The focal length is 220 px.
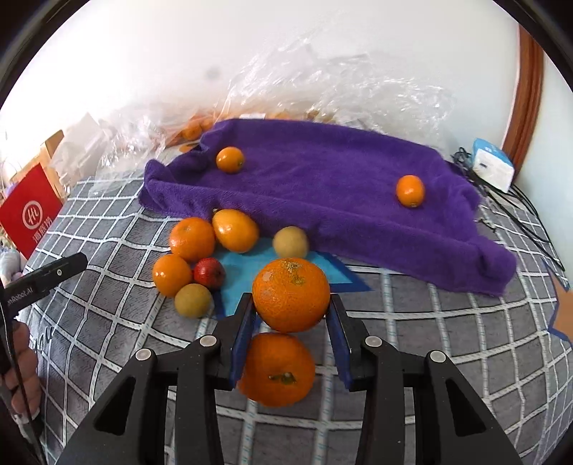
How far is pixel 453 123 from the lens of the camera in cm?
34.5

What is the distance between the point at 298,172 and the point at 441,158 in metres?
0.20

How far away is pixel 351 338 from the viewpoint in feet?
0.26

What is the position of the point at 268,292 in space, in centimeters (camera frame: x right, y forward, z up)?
(-1.0, 10.2, -2.3)

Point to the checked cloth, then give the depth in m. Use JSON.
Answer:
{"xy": [411, 343], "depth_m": 0.122}

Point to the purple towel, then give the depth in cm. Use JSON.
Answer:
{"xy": [322, 178], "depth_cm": 24.2}

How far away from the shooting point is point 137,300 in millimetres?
142

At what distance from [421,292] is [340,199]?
11.9 centimetres

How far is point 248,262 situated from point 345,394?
119 mm

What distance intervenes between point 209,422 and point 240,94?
0.45m

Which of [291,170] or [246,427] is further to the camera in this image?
[291,170]

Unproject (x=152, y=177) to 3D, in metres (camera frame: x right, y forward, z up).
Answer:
(-0.147, 0.194, 0.070)

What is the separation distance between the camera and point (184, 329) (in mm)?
131

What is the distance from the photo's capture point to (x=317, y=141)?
299mm

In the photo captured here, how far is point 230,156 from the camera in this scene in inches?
9.35

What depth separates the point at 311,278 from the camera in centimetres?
10.6

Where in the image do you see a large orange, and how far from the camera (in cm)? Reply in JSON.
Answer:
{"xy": [291, 293], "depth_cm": 10.0}

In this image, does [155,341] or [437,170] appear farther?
[437,170]

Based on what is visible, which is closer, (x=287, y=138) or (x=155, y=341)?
(x=155, y=341)

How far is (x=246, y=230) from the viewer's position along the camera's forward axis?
0.17 metres
